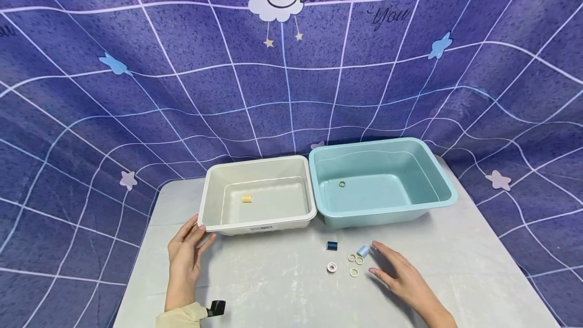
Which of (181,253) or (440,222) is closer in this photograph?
(181,253)

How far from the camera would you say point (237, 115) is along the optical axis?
50.8 centimetres

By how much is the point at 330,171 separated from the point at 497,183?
1.448 feet

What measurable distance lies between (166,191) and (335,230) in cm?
59.7

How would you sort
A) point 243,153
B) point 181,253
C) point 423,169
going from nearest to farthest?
1. point 181,253
2. point 423,169
3. point 243,153

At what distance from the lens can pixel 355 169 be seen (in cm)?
72.7

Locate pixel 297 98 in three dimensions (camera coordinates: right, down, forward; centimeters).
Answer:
(0.2, -16.8, 49.8)

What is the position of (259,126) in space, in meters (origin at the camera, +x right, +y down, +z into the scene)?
(-0.096, -0.106, 0.550)

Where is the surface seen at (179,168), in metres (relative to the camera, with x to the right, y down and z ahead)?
(-0.390, 0.015, 0.720)

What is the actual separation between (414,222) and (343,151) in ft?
1.00

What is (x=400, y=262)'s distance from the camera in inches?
18.65

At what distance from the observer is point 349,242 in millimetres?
594

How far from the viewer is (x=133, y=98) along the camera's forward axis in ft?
1.53

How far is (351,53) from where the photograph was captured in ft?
1.26

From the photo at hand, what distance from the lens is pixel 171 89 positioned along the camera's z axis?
0.42m

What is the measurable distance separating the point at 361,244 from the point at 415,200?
22.6 centimetres

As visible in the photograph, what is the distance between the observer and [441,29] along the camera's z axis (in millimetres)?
383

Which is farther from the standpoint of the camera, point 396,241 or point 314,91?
point 396,241

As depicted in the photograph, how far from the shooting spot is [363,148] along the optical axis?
2.158 ft

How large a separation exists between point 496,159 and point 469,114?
0.498 ft

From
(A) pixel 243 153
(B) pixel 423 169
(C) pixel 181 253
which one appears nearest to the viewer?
(C) pixel 181 253

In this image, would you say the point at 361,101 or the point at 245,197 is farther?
the point at 245,197

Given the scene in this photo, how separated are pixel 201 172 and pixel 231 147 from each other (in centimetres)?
18.8
